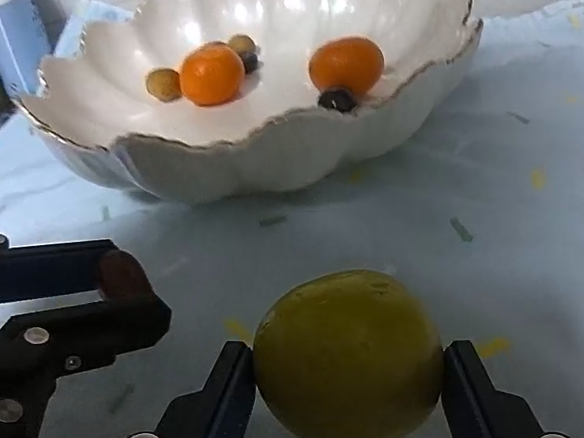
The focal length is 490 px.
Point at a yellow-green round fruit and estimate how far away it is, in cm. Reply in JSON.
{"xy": [347, 352], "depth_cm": 10.3}
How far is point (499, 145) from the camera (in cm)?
26.9
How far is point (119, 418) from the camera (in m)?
0.163
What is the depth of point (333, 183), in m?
0.254
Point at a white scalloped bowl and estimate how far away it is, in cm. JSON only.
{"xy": [272, 141], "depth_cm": 18.4}
